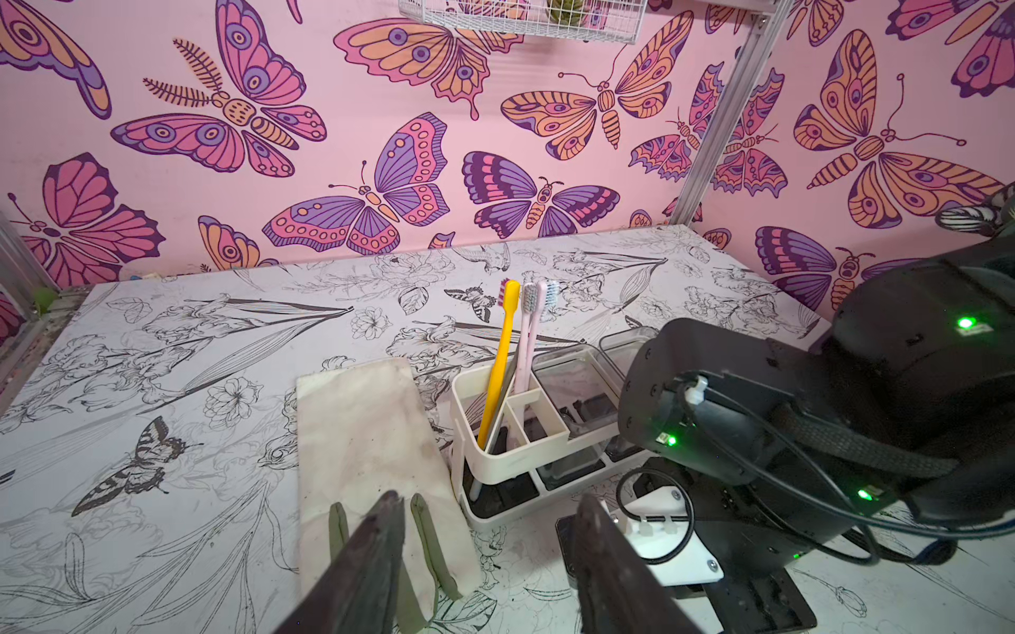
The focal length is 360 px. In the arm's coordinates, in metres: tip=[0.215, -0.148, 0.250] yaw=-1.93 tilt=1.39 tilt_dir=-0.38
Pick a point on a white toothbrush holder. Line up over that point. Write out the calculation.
White toothbrush holder: pixel (510, 460)
Spot straight below the gripper: below the image
Gap right in the image ≈ 0.029 m
Gap up in the image ≈ 0.096 m
Image right, in the arm's axes = (cos(yaw), sin(yaw)) = (cos(-1.93), sin(-1.93)) = (-0.352, -0.936)
Image up, in the arm's axes = (-sin(yaw), cos(yaw)) = (0.936, -0.352)
Move = gap right × image right + gap up × image up = 0.029 × (-0.352, -0.936) + 0.096 × (0.936, -0.352) = (0.080, -0.061) m
Target = tip + move = (0.215, -0.148) + (0.080, -0.061) = (0.295, -0.209) m
Distance to move = √(0.080² + (-0.061)²) = 0.101 m
Lined up before the move (within 0.02 m)? 0.101 ≥ 0.02, so no
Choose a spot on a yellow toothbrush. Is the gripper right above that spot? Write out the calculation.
Yellow toothbrush: pixel (501, 356)
Spot straight below the gripper: below the image
Gap right in the image ≈ 0.022 m
Gap up in the image ≈ 0.172 m
Image right, in the arm's axes = (cos(yaw), sin(yaw)) = (cos(-1.93), sin(-1.93)) = (-0.352, -0.936)
Image up, in the arm's axes = (-sin(yaw), cos(yaw)) = (0.936, -0.352)
Move = gap right × image right + gap up × image up = 0.022 × (-0.352, -0.936) + 0.172 × (0.936, -0.352) = (0.153, -0.081) m
Target = tip + move = (0.215, -0.148) + (0.153, -0.081) = (0.368, -0.229) m
Distance to move = √(0.153² + (-0.081)²) = 0.173 m
Lined up (within 0.02 m)? 0.173 ≥ 0.02, so no
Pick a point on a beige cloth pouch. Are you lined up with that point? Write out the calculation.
Beige cloth pouch: pixel (362, 438)
Spot straight below the gripper: below the image
Gap right in the image ≈ -0.105 m
Gap up in the image ≈ 0.169 m
Image right, in the arm's axes = (cos(yaw), sin(yaw)) = (cos(-1.93), sin(-1.93)) = (-0.352, -0.936)
Image up, in the arm's axes = (-sin(yaw), cos(yaw)) = (0.936, -0.352)
Move = gap right × image right + gap up × image up = -0.105 × (-0.352, -0.936) + 0.169 × (0.936, -0.352) = (0.195, 0.039) m
Target = tip + move = (0.215, -0.148) + (0.195, 0.039) = (0.410, -0.109) m
Distance to move = √(0.195² + 0.039²) = 0.199 m
Lined up (within 0.02 m)? 0.199 ≥ 0.02, so no
